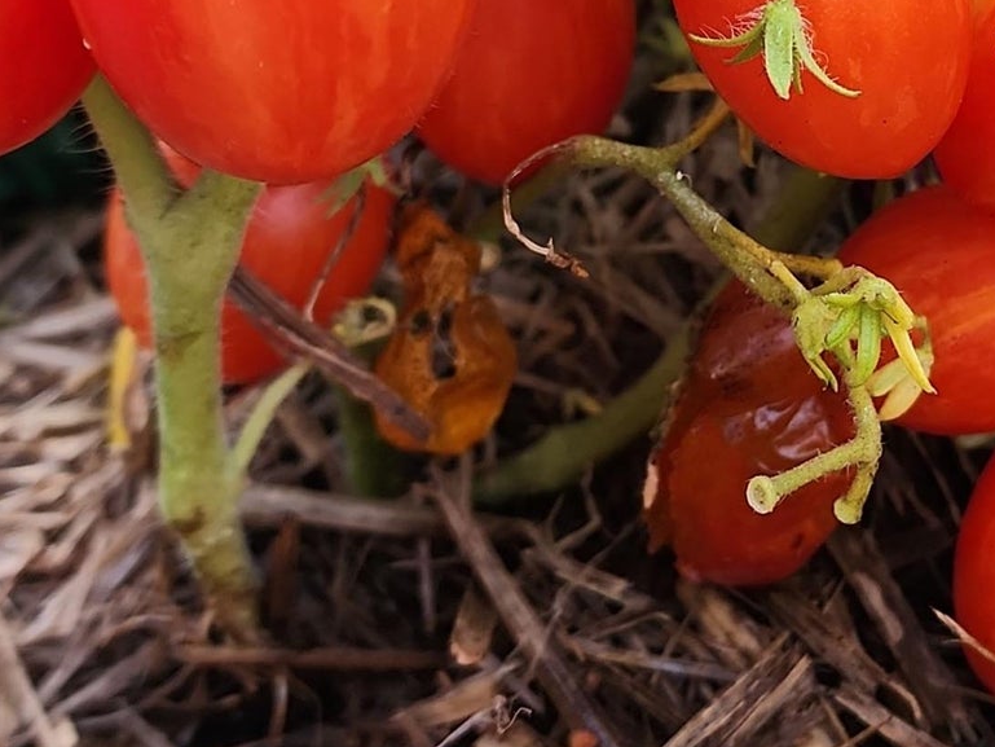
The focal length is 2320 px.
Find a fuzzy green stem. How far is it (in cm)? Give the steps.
Position in the image: (189, 350)
Endpoints: (100, 80), (234, 635)
Span in pixels = sqrt((234 - 100)^2 + (635 - 80)^2) = 571 px
True span: about 6.0 cm
Distance from the camera = focal length * true span / span in pixels = 2320 * 6.0 / 571 = 24.4 cm
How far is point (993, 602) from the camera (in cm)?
25.4
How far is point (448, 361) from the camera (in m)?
0.278
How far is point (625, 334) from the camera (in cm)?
31.0
